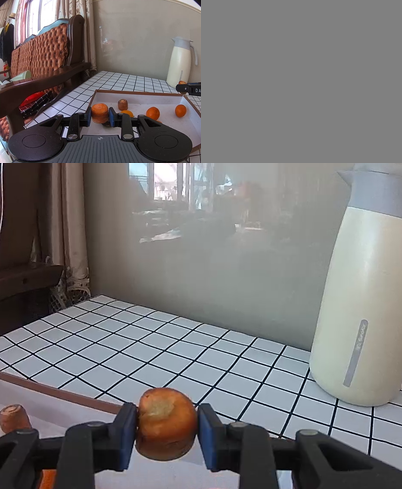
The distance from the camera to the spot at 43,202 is 23 inches.
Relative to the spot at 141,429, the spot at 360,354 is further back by 8 inches.
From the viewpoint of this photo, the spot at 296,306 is 19 inches away.
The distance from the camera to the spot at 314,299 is 18 inches.
